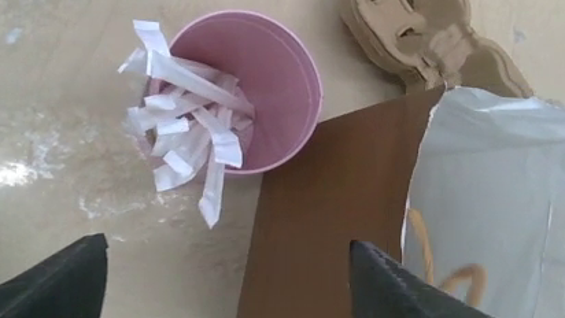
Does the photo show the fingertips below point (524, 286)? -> no
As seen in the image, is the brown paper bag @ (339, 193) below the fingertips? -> no
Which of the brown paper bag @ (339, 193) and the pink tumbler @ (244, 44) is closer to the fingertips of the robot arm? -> brown paper bag
